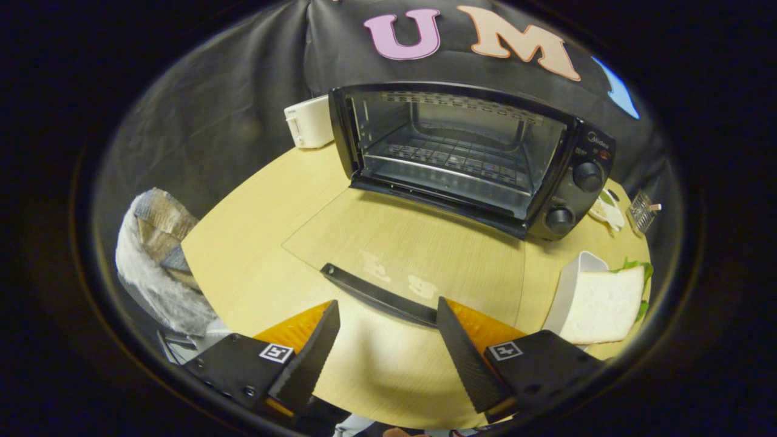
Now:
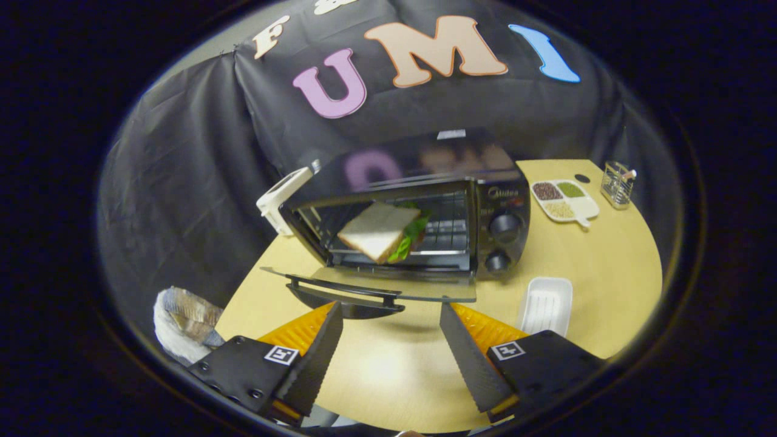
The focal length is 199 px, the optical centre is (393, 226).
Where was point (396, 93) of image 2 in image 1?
[468, 56]
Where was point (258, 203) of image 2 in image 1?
[287, 109]
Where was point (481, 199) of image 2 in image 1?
[578, 138]
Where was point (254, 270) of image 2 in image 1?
[250, 179]
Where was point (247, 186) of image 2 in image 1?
[276, 99]
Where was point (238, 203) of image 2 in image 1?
[259, 114]
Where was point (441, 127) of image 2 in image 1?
hidden
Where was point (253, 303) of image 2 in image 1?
[235, 216]
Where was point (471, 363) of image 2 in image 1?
on the gripper
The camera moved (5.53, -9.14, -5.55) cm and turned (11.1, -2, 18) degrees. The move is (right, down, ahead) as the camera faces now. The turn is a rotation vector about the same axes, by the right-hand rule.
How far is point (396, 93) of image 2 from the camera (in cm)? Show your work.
Same point in image 1: (468, 56)
Lens distortion: too large to triangulate
Depth by eye: about 50.7 cm
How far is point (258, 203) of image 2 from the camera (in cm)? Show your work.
Same point in image 1: (287, 109)
Lens distortion: too large to triangulate
Depth by eye: about 50.7 cm
